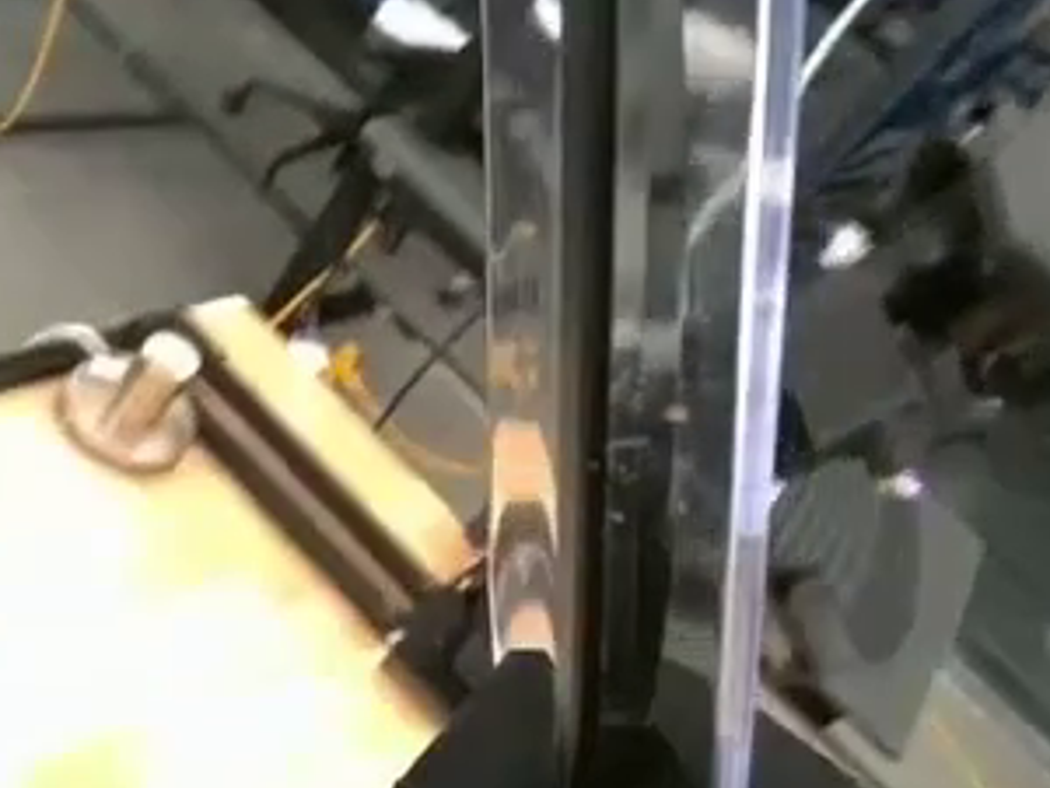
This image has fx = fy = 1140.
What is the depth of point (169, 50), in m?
3.525
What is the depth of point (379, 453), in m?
1.005
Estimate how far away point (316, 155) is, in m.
3.578
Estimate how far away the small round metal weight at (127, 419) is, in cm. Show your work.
True size ≈ 8.2 cm
Endpoints: (127, 355), (127, 471)
Size in pixels = 471 - 355 = 116 px
Distance = focal length * true size / size in pixels = 1140 * 8.2 / 116 = 80.6 cm
